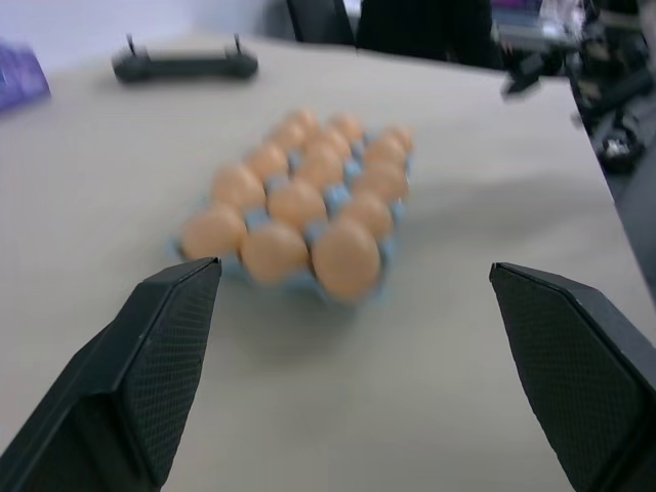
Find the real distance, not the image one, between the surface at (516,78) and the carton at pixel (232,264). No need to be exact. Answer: Approximately 0.30 m.
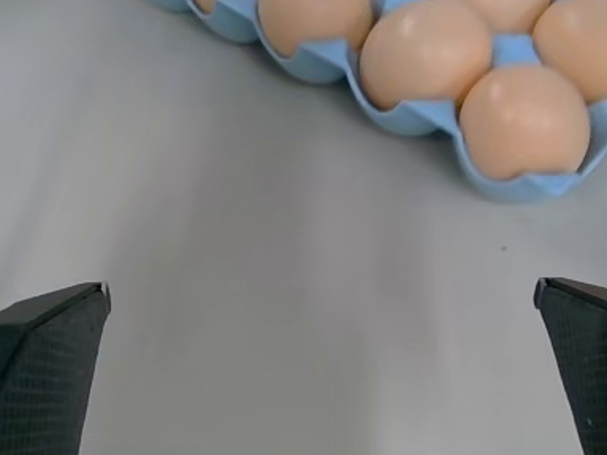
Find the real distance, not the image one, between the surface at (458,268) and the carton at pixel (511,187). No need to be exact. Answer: Approximately 0.03 m.
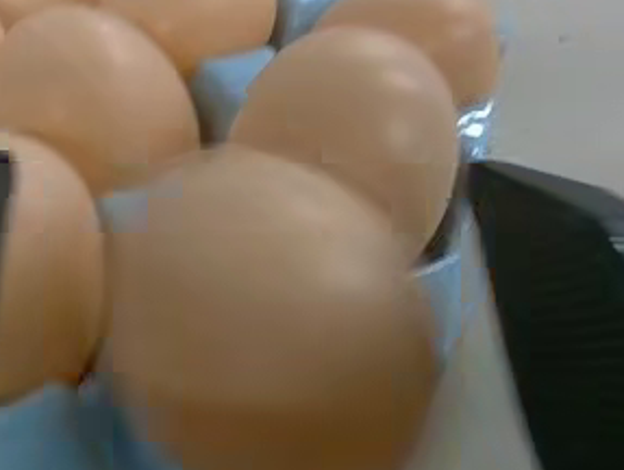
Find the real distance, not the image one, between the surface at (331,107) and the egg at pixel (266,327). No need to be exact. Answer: Approximately 0.06 m.
